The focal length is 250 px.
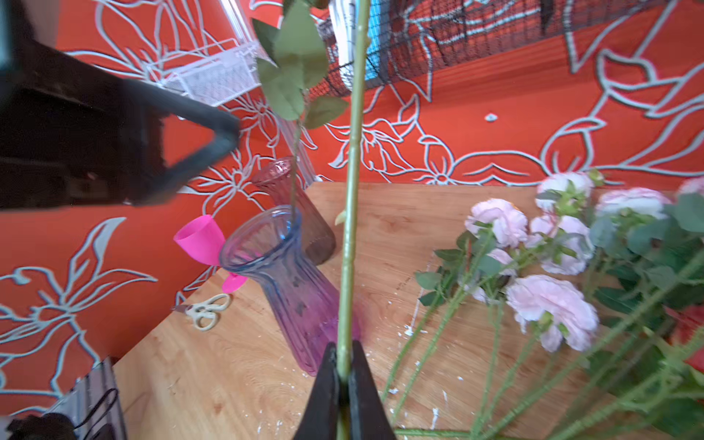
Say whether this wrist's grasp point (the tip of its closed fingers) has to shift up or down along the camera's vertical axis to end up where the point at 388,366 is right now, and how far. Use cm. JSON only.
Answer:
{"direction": "down", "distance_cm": 14.6}

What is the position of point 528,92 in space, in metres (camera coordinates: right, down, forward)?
(0.329, -0.199, 0.437)

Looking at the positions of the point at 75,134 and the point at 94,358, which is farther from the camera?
the point at 94,358

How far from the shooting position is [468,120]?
20.54 inches

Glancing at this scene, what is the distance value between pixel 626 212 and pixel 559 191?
85 millimetres

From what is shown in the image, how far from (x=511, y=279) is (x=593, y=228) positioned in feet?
0.379

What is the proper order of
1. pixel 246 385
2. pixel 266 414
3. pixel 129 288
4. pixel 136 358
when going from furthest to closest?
pixel 129 288, pixel 136 358, pixel 246 385, pixel 266 414

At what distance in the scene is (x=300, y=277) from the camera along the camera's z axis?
0.286 meters

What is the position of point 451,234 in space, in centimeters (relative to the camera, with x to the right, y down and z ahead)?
(20.8, 4.0, 47.3)

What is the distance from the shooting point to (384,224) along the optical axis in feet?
1.900

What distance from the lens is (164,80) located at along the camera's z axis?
0.617 metres

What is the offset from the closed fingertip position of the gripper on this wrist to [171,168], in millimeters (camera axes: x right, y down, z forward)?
(-93, -73, 40)

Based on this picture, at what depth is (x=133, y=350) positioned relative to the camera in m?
0.563

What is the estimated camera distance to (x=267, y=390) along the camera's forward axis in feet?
1.218

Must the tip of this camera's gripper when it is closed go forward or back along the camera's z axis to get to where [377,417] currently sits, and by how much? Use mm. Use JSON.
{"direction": "back", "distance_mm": 34}

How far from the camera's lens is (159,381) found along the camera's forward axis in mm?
463

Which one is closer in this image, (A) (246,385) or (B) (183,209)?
(A) (246,385)

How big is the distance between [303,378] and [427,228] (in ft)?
1.120

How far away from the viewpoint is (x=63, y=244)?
20.35 inches

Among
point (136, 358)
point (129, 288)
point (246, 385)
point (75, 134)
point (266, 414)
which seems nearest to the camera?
point (75, 134)

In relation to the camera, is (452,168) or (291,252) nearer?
(291,252)

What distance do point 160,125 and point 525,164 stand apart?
1.969 ft

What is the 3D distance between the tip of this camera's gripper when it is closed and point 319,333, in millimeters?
247

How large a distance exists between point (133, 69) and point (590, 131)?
3.083ft

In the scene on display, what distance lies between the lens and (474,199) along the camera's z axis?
52.7 centimetres

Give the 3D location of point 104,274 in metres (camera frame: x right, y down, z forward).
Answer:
(-0.553, 0.136, 0.569)

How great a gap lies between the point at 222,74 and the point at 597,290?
0.759m
